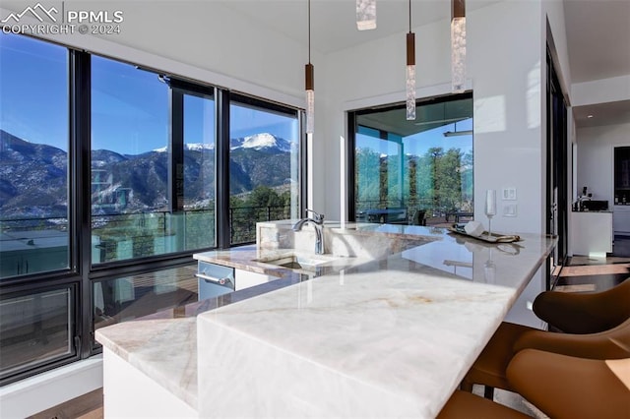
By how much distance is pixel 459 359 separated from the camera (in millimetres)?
525

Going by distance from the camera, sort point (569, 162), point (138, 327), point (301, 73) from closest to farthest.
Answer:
point (138, 327) → point (301, 73) → point (569, 162)

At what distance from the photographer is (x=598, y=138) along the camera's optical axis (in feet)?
29.6

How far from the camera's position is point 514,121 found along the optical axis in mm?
3117

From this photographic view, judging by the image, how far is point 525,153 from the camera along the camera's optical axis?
121 inches

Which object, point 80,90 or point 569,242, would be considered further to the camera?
point 569,242

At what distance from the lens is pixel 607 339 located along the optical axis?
0.99 metres

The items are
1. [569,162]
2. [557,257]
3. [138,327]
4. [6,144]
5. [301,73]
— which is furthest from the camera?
[569,162]

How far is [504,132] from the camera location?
10.4 ft

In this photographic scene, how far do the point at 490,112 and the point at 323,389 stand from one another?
338cm

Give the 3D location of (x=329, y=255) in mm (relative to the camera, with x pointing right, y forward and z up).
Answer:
(93, 2371, -299)

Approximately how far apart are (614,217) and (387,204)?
27.2ft

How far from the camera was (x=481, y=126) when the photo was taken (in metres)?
3.33

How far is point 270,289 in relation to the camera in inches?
55.3

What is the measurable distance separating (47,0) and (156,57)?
0.71 metres

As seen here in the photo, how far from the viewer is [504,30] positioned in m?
3.19

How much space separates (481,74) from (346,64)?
1620 millimetres

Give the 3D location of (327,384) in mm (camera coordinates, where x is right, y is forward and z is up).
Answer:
(17, 492, -237)

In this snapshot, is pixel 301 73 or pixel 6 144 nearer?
pixel 6 144

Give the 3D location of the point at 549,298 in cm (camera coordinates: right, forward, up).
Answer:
(101, 155, -38)

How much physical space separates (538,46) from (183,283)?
361cm

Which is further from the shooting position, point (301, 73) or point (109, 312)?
point (301, 73)

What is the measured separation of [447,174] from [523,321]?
1509 millimetres
